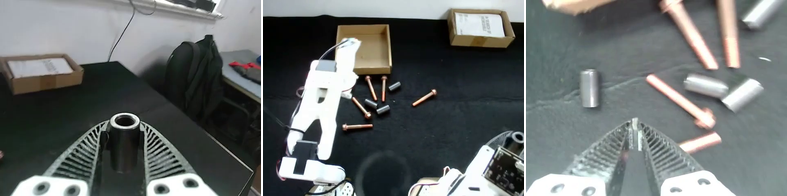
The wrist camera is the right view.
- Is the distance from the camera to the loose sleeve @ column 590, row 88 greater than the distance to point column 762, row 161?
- No.
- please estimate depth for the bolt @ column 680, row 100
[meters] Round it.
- Around 0.17 m.
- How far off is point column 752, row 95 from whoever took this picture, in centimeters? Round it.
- Around 17 cm.
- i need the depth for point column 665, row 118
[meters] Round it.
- Around 0.18 m.
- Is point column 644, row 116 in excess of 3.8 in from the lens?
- Yes.
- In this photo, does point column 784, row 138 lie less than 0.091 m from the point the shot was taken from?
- No.
